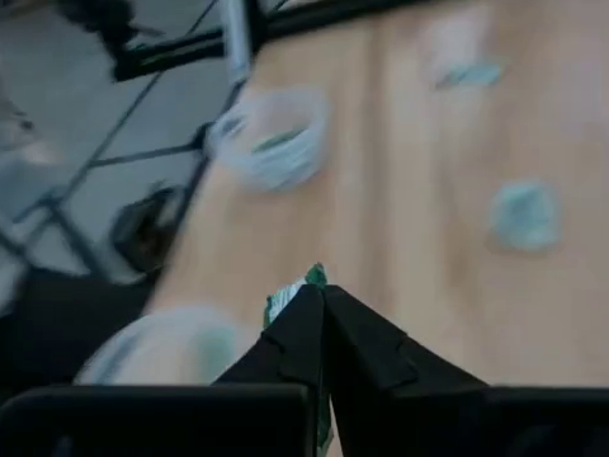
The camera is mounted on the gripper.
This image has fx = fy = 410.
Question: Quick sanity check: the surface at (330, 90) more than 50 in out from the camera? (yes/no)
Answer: no

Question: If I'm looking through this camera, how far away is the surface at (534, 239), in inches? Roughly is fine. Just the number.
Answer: 10

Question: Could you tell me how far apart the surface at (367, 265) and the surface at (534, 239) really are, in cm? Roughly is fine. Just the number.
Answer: 10

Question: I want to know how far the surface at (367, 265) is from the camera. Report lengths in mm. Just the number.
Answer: 287

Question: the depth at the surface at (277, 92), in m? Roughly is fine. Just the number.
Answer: 0.50

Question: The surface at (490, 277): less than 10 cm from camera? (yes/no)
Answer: no

